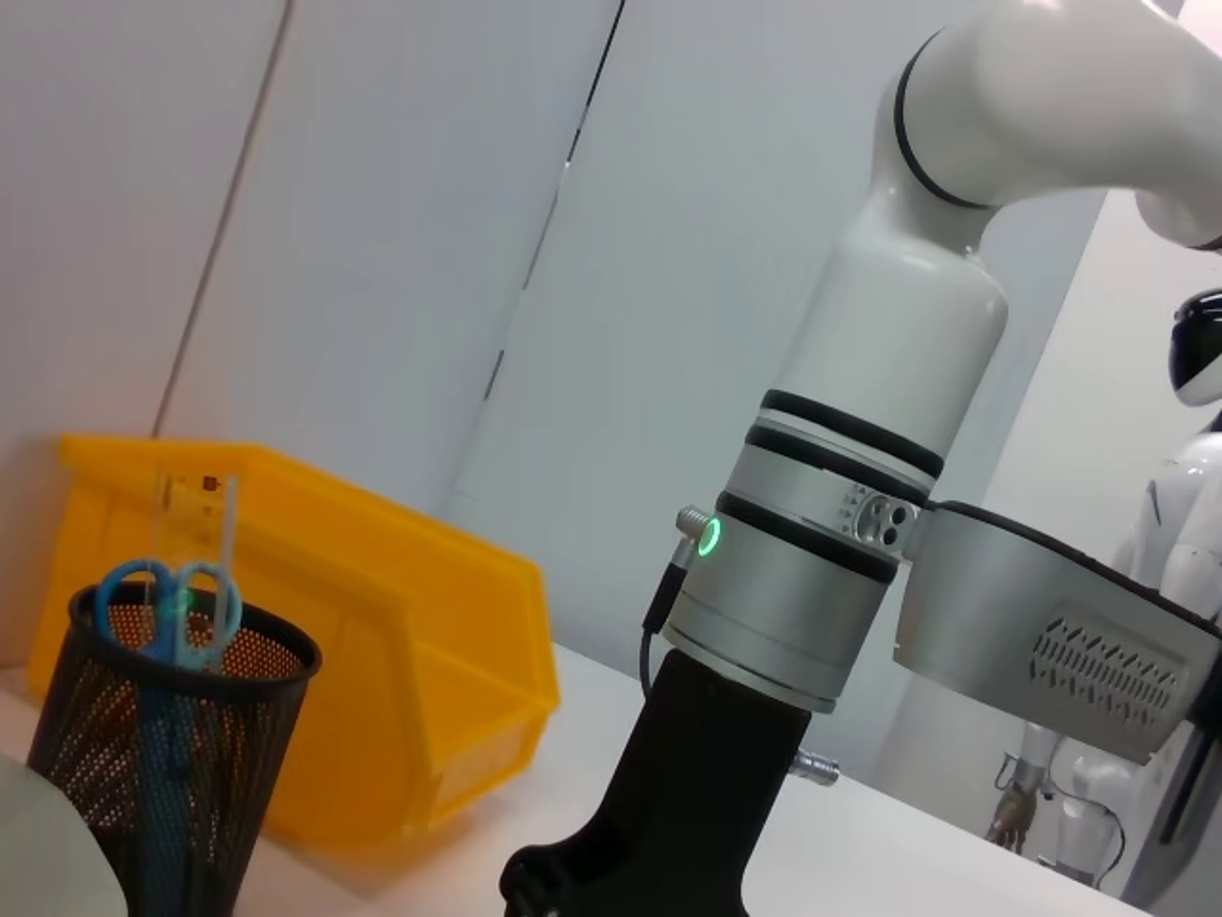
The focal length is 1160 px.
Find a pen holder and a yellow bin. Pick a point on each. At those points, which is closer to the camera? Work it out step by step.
Pen holder: at (161, 765), depth ≈ 36.3 cm
Yellow bin: at (382, 631), depth ≈ 46.5 cm
Compare the depths: 36.3 < 46.5
Closer: pen holder
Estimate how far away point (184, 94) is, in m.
0.525
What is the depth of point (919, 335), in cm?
35.4
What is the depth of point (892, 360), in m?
0.354
